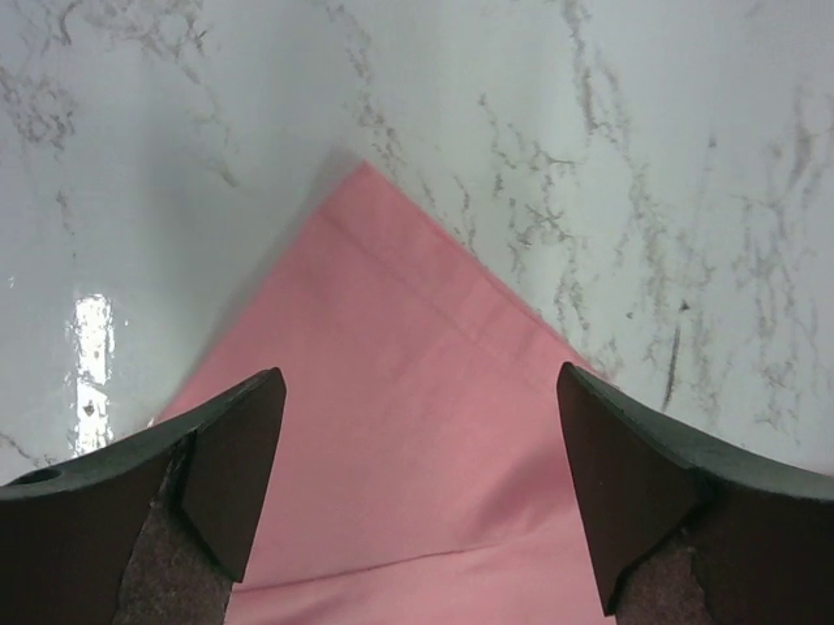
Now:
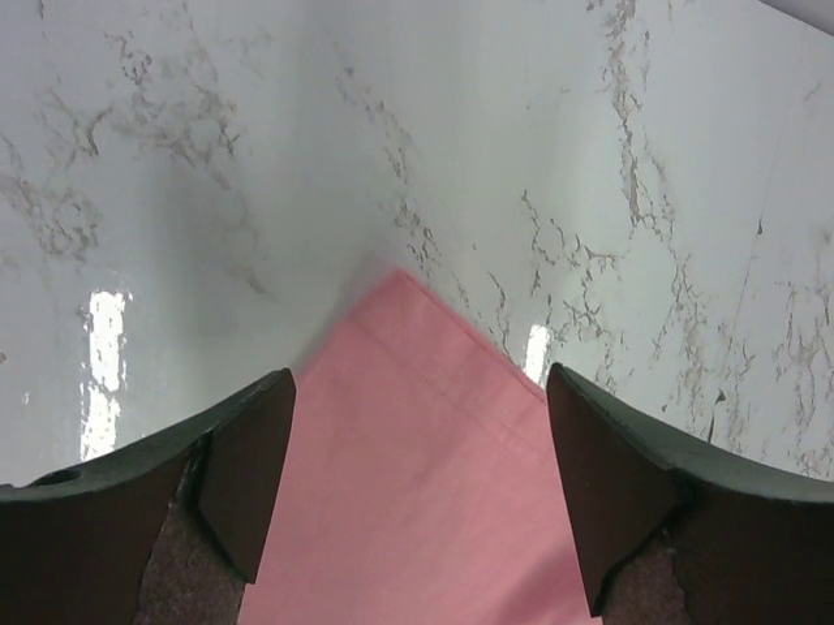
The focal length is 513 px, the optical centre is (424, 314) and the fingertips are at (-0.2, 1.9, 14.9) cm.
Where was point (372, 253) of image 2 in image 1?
[339, 148]
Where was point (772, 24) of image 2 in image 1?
out of view
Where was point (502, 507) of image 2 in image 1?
[478, 406]
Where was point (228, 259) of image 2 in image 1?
[201, 151]
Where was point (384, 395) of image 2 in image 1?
[357, 288]
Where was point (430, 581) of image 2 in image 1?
[411, 479]
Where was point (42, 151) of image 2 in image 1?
[17, 38]
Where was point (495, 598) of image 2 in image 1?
[476, 498]
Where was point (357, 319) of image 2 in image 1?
[328, 212]
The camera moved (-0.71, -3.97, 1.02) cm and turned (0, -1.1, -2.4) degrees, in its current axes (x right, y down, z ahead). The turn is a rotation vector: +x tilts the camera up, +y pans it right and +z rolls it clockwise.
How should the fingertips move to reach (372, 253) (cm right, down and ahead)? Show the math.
In image 1: (339, 148)
Lens distortion: small
Corrected for the turn = (339, 148) rotated by (0, 1.1, 2.4) degrees = (356, 145)
Parallax in y = 145 − 253 = -108 px
Pixels from centre = 145 − 314 = -169 px
Depth = (focal length × move down − pixels from centre × move ahead) / parallax = (513 × (-3.97) − (-169) × 1.02) / (-108) = (-2036.61 − (-172.38)) / (-108) = -1864.23 / (-108) = 17.3 cm
Right of the camera = (x − centre x) × depth / focal length = (372 − 424) × 17.3 / 513 = -1.8 cm
Down from the camera = (y − centre y) × depth / focal length = (253 − 314) × 17.3 / 513 = -2.1 cm
Offset = (right, down, depth) − fingertips = (-1.8, -2.1, 17.3) − (-0.2, 1.9, 14.9) = (-1.6, -4.0, 2.4) cm
Between the fingers? no
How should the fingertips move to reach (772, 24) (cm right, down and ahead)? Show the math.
In image 1: out of view, so can't triangulate
Estimated depth ≈ 21.7 cm
Right of the camera ≈ 14.9 cm
Down from the camera ≈ -12.5 cm
Offset = (right, down, depth) − fingertips = (14.9, -12.5, 21.7) − (-0.2, 1.9, 14.9) = (15.1, -14.4, 6.8) cm
Between the fingers? no
